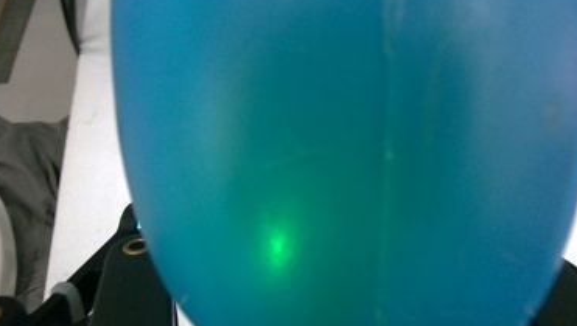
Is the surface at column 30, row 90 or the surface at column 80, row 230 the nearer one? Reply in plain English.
Comparing the surface at column 30, row 90 with the surface at column 80, row 230, the nearer to the camera is the surface at column 80, row 230.
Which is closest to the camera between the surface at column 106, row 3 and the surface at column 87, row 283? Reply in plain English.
In the depth comparison of the surface at column 106, row 3 and the surface at column 87, row 283, the closer one is the surface at column 87, row 283.
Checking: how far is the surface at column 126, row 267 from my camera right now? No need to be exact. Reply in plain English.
From the viewpoint of this photo, the surface at column 126, row 267 is 7 cm away.
